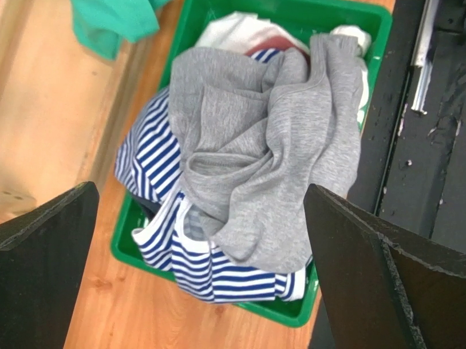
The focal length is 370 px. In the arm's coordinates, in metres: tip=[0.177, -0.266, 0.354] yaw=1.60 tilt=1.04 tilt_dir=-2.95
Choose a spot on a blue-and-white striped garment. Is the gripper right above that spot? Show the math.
Blue-and-white striped garment: at (149, 160)
Where the gripper would land: (253, 196)
Gap right in the picture ≈ -0.108 m
Gap up in the picture ≈ 0.034 m
Picture right, in the arm's axes = (cos(yaw), sin(yaw)) = (cos(1.60), sin(1.60)) = (-0.029, 1.000)
Picture up, in the arm's axes = (-sin(yaw), cos(yaw)) = (-1.000, -0.029)
Move = gap right × picture right + gap up × picture up = -0.108 × (-0.029, 1.000) + 0.034 × (-1.000, -0.029) = (-0.031, -0.109) m
Target = tip + move = (0.177, -0.266) + (-0.031, -0.109) = (0.146, -0.375) m
Distance to move = √((-0.031)² + (-0.109)²) = 0.113 m
Lined up (within 0.02 m)? 0.113 ≥ 0.02, so no
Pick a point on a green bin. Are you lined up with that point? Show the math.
Green bin: at (279, 10)
Where the gripper would land: (253, 196)
Gap right in the picture ≈ 0.016 m
Gap up in the picture ≈ 0.238 m
Picture right, in the arm's axes = (cos(yaw), sin(yaw)) = (cos(1.60), sin(1.60)) = (-0.029, 1.000)
Picture up, in the arm's axes = (-sin(yaw), cos(yaw)) = (-1.000, -0.029)
Move = gap right × picture right + gap up × picture up = 0.016 × (-0.029, 1.000) + 0.238 × (-1.000, -0.029) = (-0.238, 0.009) m
Target = tip + move = (0.177, -0.266) + (-0.238, 0.009) = (-0.061, -0.257) m
Distance to move = √((-0.238)² + 0.009²) = 0.238 m
Lined up (within 0.02 m)? 0.238 ≥ 0.02, so no
